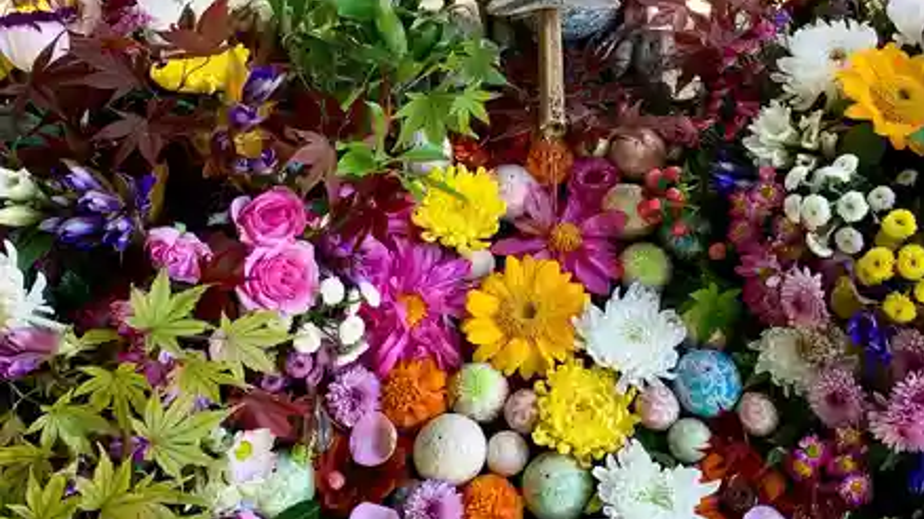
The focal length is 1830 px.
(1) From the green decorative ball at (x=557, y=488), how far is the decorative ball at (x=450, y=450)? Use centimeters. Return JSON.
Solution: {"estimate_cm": 8.3}
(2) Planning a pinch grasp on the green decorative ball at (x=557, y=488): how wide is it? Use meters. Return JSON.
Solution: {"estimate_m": 0.050}
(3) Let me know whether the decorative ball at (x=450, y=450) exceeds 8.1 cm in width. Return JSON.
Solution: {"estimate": false}
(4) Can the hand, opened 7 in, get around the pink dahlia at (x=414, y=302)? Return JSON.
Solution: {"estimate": true}
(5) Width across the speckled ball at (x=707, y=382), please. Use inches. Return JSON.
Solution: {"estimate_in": 1.9}
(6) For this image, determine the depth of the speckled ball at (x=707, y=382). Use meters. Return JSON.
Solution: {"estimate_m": 1.341}
